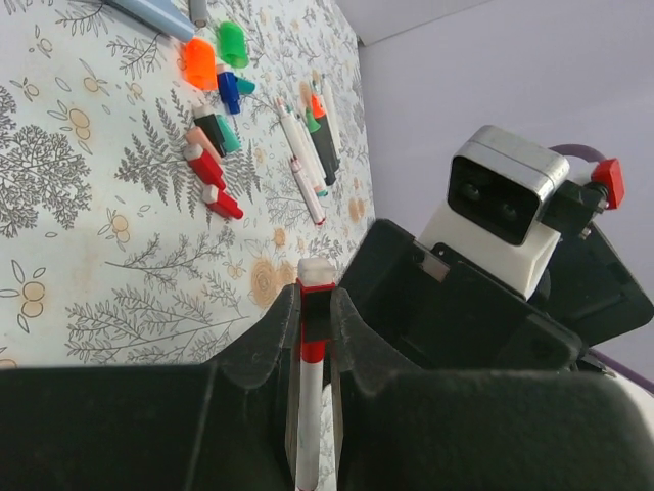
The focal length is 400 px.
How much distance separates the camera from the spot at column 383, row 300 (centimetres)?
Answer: 19.2 centimetres
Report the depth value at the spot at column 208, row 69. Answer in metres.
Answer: 0.306 metres
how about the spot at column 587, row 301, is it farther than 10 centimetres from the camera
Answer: yep
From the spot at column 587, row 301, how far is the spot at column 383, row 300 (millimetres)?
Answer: 123 millimetres
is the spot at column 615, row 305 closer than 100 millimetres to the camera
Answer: nope
